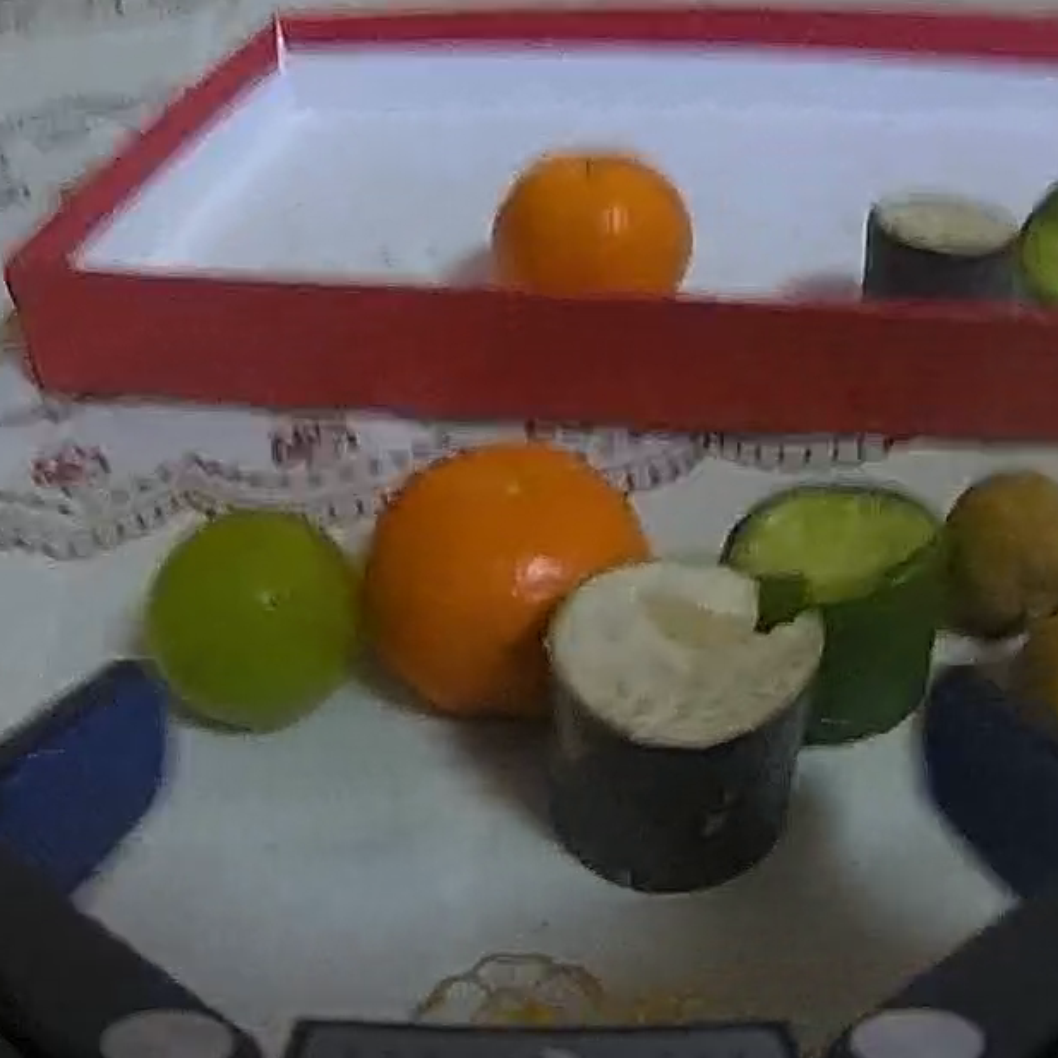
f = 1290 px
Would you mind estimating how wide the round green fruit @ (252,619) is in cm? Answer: 3.5 centimetres.
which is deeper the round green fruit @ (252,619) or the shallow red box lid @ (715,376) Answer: The shallow red box lid.
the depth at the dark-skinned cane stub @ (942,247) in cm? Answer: 24.9 centimetres.
